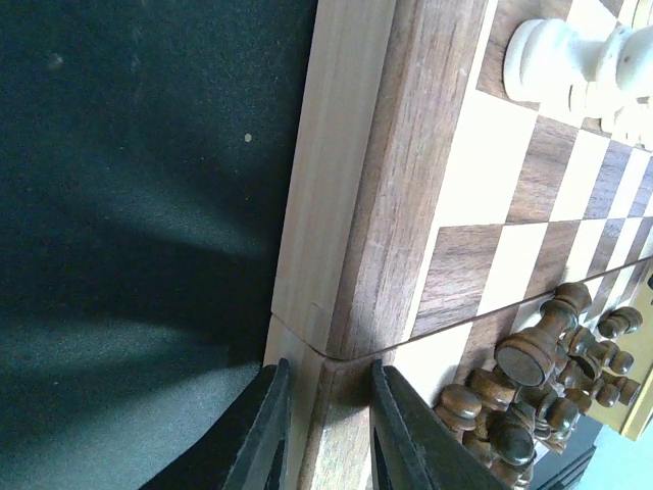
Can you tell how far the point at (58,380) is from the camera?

73 mm

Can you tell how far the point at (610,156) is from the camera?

145 mm

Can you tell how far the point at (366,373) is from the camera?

90 mm

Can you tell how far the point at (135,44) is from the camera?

62 mm

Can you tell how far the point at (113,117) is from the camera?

64 mm

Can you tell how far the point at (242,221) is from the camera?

86 mm

